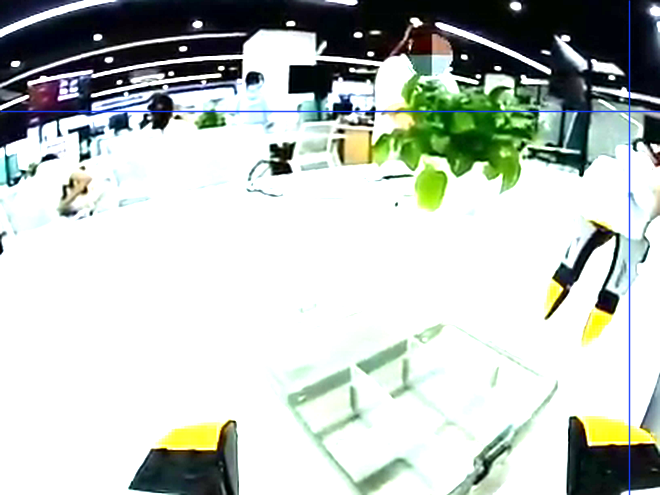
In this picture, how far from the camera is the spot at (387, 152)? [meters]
0.691 metres

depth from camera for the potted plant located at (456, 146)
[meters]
0.636 metres

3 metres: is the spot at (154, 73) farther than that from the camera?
yep

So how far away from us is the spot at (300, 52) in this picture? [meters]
5.090 metres

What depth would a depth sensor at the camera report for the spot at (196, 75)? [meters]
5.463 metres

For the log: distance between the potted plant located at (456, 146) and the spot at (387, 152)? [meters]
0.145 metres

